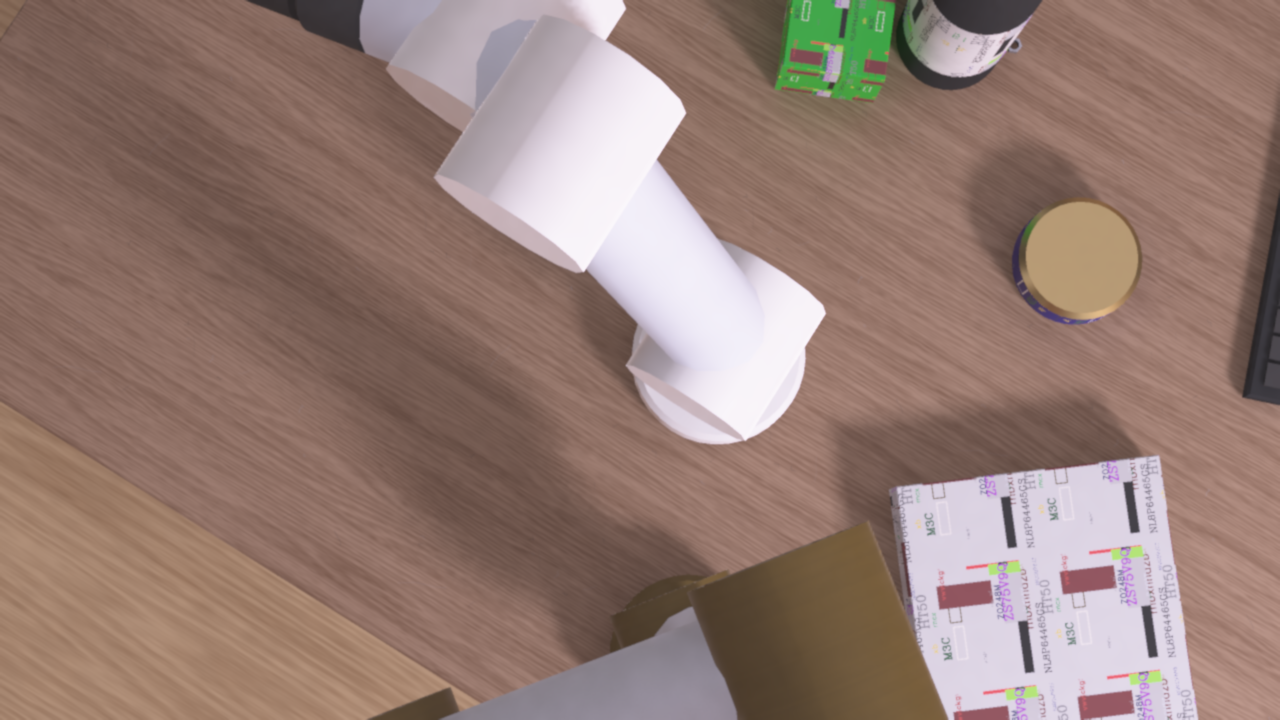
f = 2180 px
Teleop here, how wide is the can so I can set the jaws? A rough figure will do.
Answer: 0.1 metres
